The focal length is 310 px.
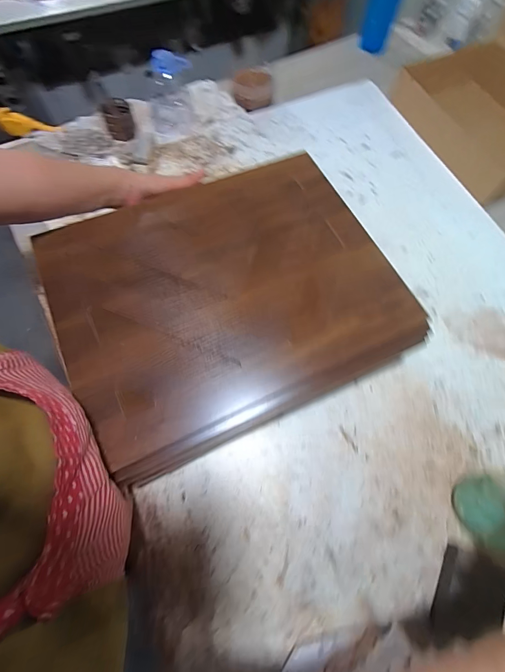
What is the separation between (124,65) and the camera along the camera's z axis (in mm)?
1441

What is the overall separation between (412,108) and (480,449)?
746 mm

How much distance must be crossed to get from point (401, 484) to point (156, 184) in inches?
21.98

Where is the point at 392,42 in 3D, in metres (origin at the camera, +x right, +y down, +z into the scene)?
(0.408, -0.856, 0.912)

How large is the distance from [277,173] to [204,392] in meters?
0.35

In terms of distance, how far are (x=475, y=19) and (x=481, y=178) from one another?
1.889ft

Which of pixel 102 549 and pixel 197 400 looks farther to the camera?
pixel 197 400

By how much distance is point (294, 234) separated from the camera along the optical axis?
443 mm

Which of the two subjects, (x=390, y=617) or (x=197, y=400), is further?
(x=390, y=617)

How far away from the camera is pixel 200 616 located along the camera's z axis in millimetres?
384

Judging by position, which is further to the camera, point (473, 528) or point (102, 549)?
point (473, 528)

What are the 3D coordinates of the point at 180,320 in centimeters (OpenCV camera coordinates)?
(-8.8, -2.0, 38.6)

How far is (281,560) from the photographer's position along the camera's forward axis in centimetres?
40.9

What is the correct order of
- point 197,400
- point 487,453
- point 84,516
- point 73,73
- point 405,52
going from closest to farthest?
point 84,516 < point 197,400 < point 487,453 < point 405,52 < point 73,73

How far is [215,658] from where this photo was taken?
0.37 metres

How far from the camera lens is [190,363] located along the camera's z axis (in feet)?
1.21

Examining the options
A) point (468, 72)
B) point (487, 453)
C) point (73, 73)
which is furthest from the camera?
point (73, 73)

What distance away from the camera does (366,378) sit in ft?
1.65

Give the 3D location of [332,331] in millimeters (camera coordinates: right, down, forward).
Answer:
(99, -5, 391)

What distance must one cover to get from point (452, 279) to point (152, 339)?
0.54 m

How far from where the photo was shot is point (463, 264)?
58.9cm

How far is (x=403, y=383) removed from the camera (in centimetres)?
50.3

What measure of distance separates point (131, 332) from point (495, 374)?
1.886 feet
